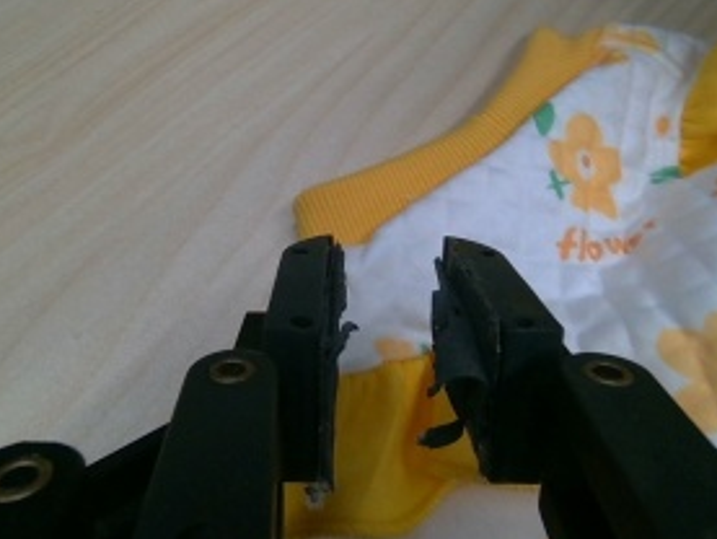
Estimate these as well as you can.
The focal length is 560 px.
Input: Determine whether the garment near (700,268) is positioned at a distance of less than 30 cm from the camera.
a: Yes
b: No
Output: a
Input: Identify the one closer to the camera: the point at (454,475) or the point at (342,143).
a: the point at (342,143)
b: the point at (454,475)
Output: b
Input: What's the depth to the point at (324,68)?
a: 19 cm
b: 9 cm
Output: a
Input: Distance of the point at (309,169) from the lens?
a: 17 cm
b: 31 cm
c: 10 cm
d: 56 cm
Output: a
Input: What distance is the point at (66,40) from the camera at?
a: 19 cm
b: 39 cm
Output: a
Input: Camera-to-point at (161,29) range?
a: 11 cm
b: 19 cm
Output: b
Input: how far away is the point at (298,138) from the camera in this shot
a: 18 cm
b: 28 cm
Output: a
